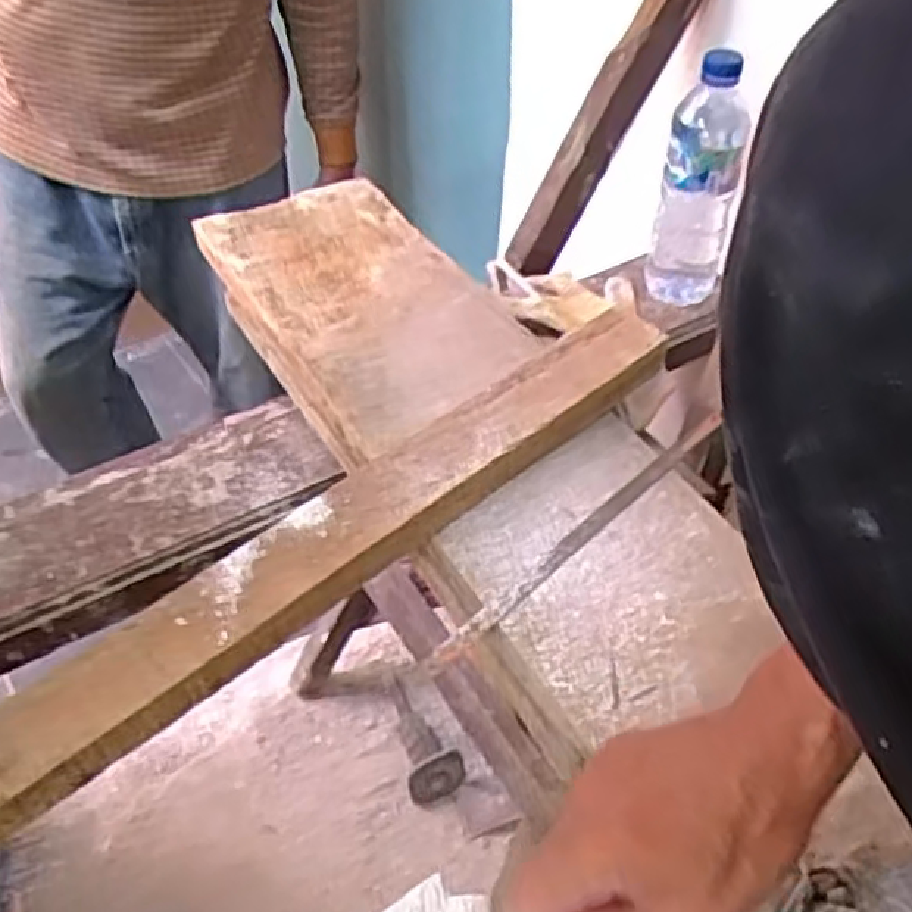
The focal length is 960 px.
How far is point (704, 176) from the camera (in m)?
0.822
